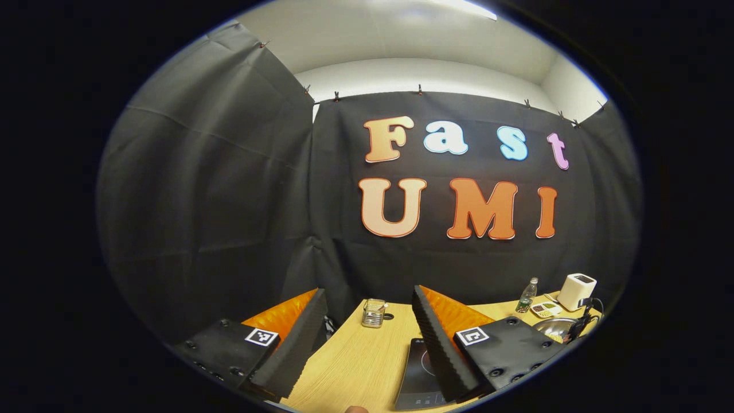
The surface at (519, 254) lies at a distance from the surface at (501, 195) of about 333 millimetres.
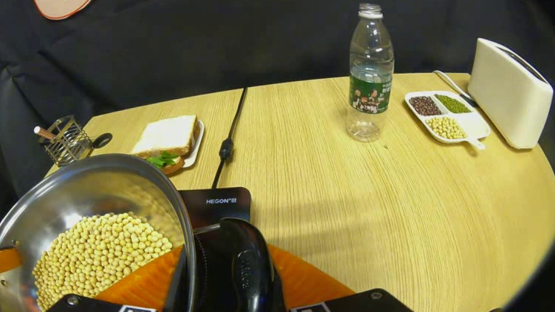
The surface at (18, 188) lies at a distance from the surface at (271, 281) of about 853 millimetres.
